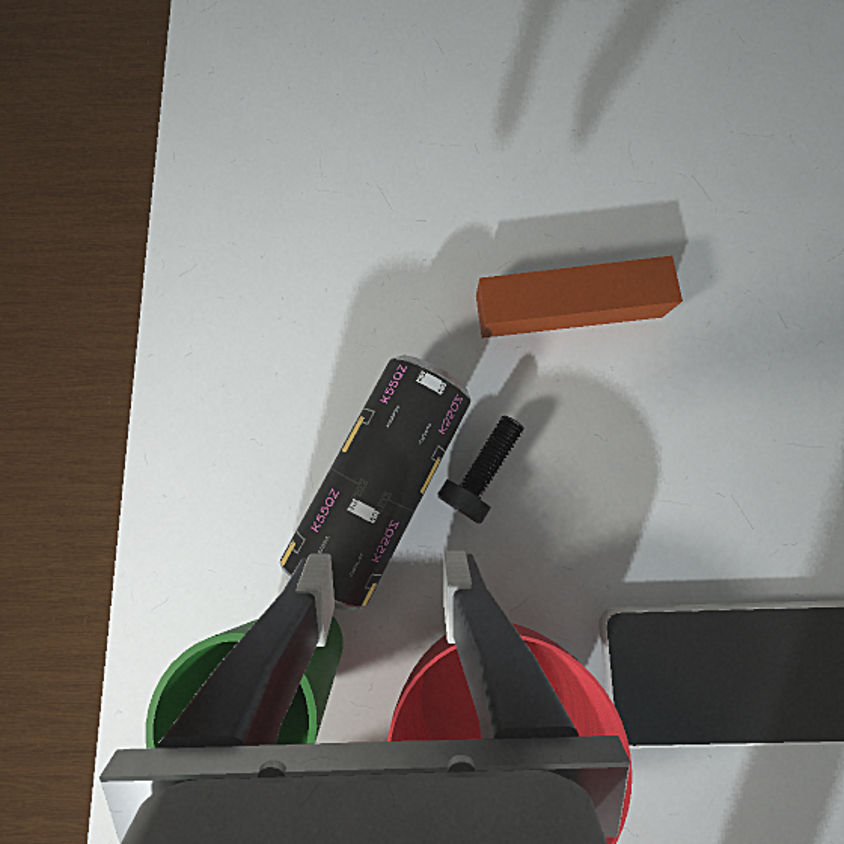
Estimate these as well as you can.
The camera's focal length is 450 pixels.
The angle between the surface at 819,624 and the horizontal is 0 deg.
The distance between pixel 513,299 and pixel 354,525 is 16.1 centimetres.
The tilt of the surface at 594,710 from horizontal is 81 deg.
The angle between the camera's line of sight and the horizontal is 80 deg.
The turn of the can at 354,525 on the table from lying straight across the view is 63 deg.
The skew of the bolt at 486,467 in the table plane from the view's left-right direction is 57 deg.
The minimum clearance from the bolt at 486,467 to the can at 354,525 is 0.8 centimetres.
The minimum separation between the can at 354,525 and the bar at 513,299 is 4.3 centimetres.
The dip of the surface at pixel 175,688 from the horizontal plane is 84 deg.
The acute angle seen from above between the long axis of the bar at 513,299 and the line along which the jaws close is 5 deg.
